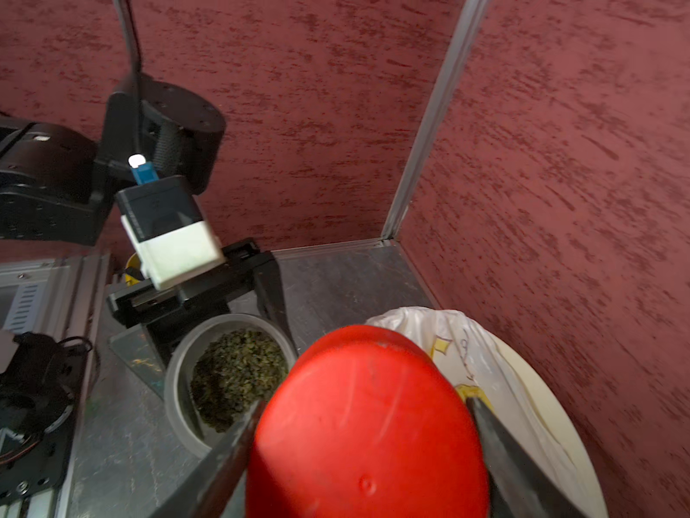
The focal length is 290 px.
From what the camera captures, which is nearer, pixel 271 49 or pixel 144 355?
pixel 144 355

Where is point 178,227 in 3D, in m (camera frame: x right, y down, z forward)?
(-0.084, -0.015, 0.152)

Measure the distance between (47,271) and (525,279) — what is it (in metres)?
0.946

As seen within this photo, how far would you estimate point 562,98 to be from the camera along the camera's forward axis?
0.445 m

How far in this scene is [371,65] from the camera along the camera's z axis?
582 millimetres

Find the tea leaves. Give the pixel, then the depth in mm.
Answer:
[240, 371], 225 mm

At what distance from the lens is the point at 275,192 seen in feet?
2.328

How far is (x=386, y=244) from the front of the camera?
926mm

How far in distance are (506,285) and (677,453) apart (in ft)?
1.026

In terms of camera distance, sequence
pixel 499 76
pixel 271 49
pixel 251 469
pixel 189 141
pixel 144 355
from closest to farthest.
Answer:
1. pixel 251 469
2. pixel 144 355
3. pixel 189 141
4. pixel 271 49
5. pixel 499 76

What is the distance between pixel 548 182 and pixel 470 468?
551 millimetres

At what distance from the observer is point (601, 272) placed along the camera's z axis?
0.426 meters

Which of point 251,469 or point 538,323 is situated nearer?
point 251,469

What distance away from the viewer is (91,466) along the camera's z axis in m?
0.437

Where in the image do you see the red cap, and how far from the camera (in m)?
[369,426], 0.074 m

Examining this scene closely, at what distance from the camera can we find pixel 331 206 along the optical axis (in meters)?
0.802

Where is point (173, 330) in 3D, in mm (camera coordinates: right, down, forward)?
(-126, 49, 223)

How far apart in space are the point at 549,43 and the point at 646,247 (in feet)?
1.096

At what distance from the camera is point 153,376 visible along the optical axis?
0.187 m
